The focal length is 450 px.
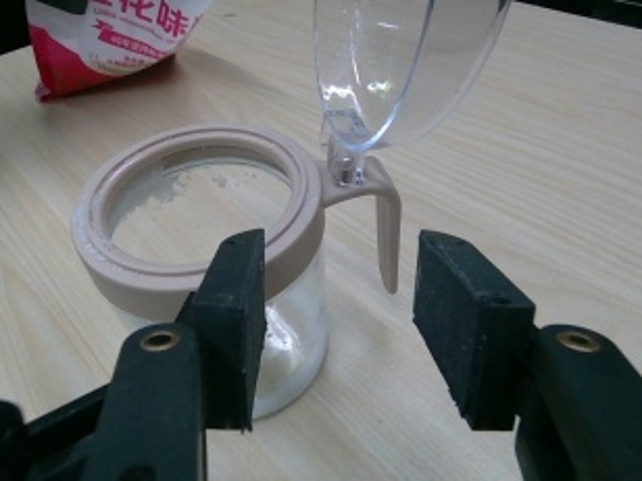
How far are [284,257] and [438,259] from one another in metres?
0.053

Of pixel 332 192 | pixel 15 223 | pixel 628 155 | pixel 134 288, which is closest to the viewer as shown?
pixel 134 288

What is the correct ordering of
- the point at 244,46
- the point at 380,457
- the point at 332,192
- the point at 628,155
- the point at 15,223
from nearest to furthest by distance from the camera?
the point at 332,192, the point at 380,457, the point at 15,223, the point at 628,155, the point at 244,46

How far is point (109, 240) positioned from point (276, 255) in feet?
0.170

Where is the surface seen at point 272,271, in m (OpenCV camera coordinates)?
(-0.014, 0.009, 0.130)

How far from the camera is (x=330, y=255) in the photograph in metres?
0.247

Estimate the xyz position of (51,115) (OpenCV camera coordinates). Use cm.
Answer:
(-22.1, -10.2, 35.9)

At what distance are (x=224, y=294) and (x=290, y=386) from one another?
4.84 inches

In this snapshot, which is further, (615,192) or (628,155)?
(628,155)

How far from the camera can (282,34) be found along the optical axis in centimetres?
45.2

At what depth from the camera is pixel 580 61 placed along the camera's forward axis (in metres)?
0.390

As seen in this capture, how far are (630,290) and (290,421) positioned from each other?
176 millimetres

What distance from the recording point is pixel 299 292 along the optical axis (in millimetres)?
147

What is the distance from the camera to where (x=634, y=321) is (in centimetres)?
21.4

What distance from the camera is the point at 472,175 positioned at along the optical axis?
0.290m

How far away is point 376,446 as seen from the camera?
0.584 ft

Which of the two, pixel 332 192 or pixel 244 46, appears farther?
pixel 244 46

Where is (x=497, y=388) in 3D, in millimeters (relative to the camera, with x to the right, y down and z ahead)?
(30, 25, 78)

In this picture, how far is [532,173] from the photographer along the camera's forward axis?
0.290 metres

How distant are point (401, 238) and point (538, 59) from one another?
0.832 feet

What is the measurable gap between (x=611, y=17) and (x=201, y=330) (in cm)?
226.8

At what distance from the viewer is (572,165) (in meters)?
0.294
